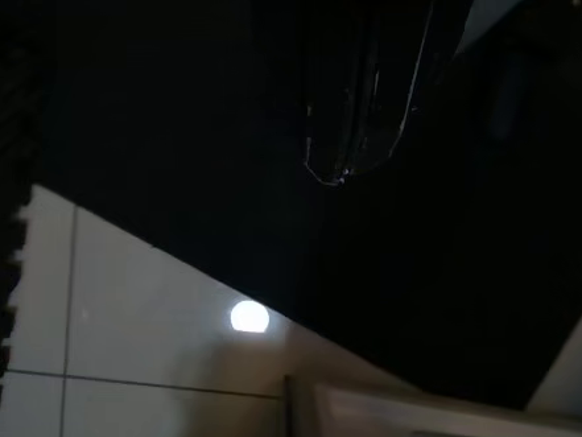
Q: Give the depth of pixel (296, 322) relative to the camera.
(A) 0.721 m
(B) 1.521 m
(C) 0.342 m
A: A
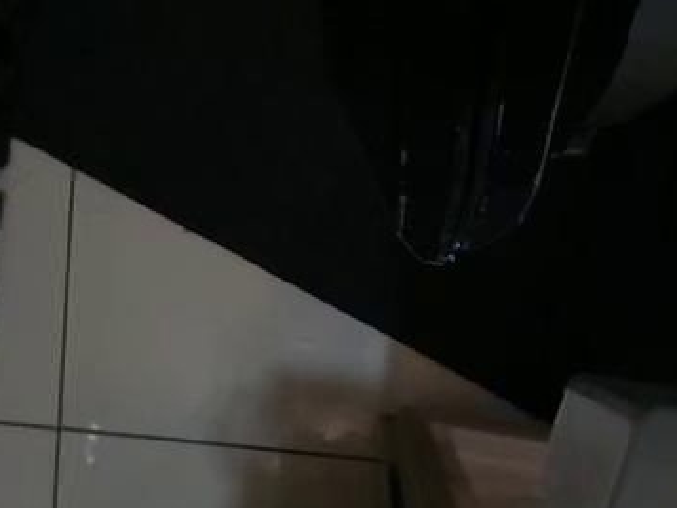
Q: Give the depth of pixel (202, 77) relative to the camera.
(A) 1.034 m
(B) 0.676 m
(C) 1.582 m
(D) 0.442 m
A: B
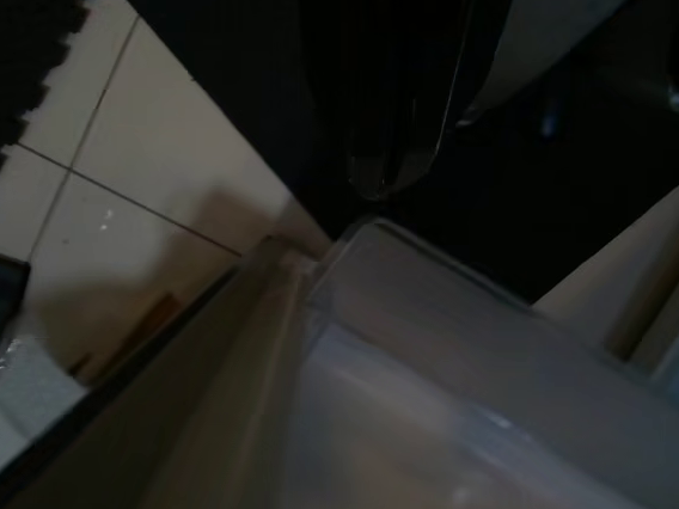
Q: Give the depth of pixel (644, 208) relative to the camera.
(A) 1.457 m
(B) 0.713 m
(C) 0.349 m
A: B
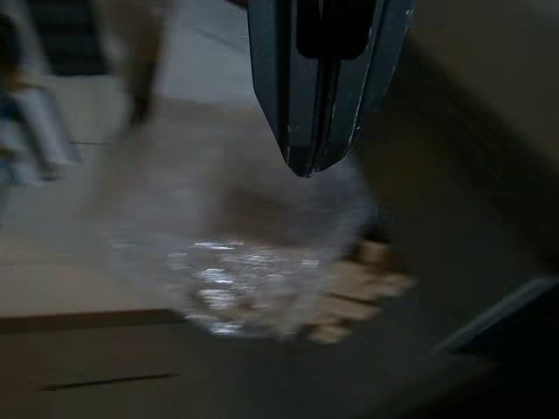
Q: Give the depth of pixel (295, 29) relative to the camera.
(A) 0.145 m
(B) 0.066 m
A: B
